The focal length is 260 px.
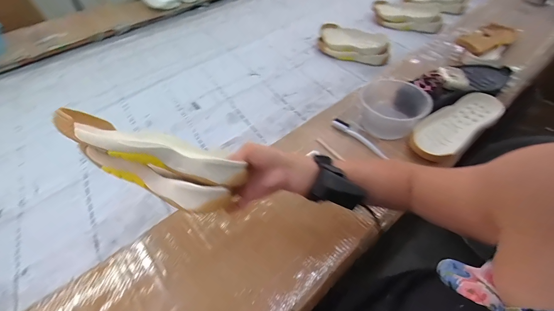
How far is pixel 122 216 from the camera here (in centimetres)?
50.8

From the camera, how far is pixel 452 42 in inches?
29.94

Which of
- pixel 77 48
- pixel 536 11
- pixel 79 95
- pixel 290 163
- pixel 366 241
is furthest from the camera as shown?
pixel 536 11

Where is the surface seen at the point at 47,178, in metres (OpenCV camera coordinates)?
(-0.515, 0.053, 0.583)

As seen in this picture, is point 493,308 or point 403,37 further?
point 403,37

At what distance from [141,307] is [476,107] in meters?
0.743

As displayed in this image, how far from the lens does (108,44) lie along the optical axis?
3.217 feet

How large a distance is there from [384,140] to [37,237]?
0.726 metres

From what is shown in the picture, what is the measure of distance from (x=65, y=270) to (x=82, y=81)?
0.670 metres

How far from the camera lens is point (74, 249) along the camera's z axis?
0.487 metres

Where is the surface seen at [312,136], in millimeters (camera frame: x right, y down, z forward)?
(77, -41, 567)

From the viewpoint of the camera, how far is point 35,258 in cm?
47.9

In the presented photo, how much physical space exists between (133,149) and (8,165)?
22.52 inches

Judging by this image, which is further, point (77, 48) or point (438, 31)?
point (77, 48)

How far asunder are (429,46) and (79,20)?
4.202 ft

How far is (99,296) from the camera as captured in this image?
1.272ft

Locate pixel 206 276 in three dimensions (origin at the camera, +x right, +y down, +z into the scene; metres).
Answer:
(-0.109, 0.187, 0.400)

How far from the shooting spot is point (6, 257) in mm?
470

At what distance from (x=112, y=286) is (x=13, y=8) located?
203.1cm

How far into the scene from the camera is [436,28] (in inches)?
35.32

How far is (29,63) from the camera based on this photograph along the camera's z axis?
903mm

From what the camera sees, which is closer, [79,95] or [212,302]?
[212,302]

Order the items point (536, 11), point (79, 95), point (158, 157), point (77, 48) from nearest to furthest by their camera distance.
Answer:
point (158, 157) < point (79, 95) < point (77, 48) < point (536, 11)
